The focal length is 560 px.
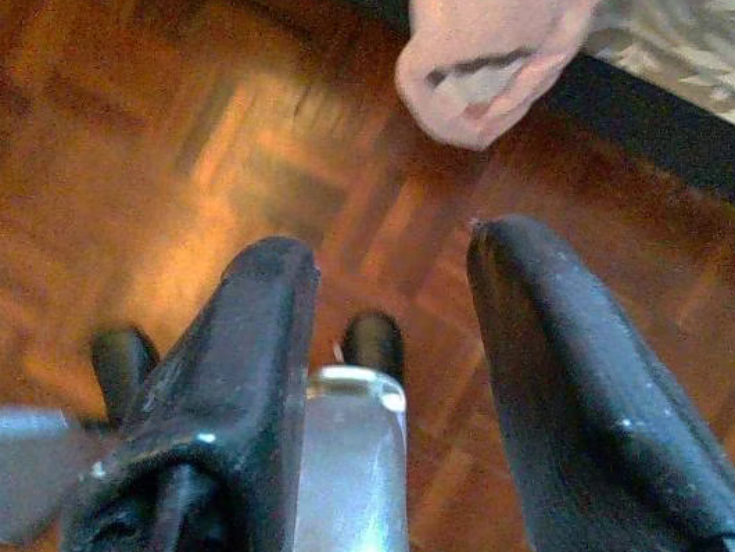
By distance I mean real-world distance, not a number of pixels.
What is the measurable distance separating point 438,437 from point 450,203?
0.287 meters

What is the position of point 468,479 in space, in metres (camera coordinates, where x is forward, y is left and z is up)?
(0.670, -0.124, -0.251)

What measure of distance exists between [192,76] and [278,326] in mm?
675

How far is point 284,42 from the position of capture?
0.665 m

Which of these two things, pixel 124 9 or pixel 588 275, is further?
pixel 124 9

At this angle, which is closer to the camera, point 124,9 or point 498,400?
point 498,400

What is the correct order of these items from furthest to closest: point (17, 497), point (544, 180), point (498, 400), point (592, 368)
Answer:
point (544, 180) > point (17, 497) > point (498, 400) > point (592, 368)

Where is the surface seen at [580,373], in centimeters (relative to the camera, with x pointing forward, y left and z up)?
(5.9, -2.3, -1.1)

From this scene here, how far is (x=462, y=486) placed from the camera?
2.198ft

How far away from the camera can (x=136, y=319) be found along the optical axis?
67.1cm

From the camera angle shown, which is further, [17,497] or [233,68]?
[233,68]

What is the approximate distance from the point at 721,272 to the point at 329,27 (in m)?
0.561

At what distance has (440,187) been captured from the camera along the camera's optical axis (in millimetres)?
664

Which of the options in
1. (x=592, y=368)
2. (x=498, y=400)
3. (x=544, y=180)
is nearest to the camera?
(x=592, y=368)

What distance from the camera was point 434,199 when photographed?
2.181 feet

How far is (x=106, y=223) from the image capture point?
2.209 feet

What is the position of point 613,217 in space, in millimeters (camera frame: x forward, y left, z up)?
(656, -297, 71)

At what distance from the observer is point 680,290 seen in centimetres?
65.9

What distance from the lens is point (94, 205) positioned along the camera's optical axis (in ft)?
2.206

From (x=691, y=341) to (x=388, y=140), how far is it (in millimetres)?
446

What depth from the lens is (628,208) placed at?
653mm

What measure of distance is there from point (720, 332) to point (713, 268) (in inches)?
3.14

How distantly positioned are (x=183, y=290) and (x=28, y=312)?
0.195 metres
